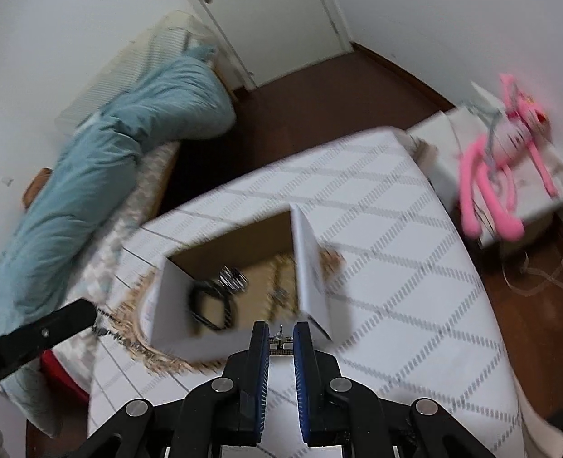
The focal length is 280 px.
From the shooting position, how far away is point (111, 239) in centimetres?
56.2

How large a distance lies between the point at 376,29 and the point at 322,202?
5.098 ft

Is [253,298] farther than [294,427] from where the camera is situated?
Yes

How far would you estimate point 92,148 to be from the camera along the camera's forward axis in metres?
0.594

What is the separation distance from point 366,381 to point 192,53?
1922 millimetres

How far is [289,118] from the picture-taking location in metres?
1.503

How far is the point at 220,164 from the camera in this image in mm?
1496

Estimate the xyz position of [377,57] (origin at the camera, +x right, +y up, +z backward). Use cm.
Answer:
(62.6, 115.0, -151.8)

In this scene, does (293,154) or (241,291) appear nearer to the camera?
(241,291)

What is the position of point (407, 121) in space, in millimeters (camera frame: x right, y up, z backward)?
(553, 488, -1092)

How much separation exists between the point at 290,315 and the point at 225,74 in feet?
7.204

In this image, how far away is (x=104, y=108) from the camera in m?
1.793

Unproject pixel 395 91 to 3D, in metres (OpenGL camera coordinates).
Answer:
(0.601, 0.748, -1.278)

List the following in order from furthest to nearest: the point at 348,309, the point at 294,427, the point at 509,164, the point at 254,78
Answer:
the point at 254,78 > the point at 509,164 > the point at 348,309 > the point at 294,427

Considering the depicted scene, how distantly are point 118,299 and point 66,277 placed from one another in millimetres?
205

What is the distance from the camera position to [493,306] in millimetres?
540

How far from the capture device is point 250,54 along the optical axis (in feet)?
6.118

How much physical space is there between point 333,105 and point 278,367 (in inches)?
56.74

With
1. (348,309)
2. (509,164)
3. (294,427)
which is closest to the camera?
(294,427)

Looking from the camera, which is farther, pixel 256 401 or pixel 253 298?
pixel 253 298

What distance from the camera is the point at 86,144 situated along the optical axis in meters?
0.611

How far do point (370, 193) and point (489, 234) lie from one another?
351 millimetres

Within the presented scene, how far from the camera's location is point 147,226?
21.07 inches
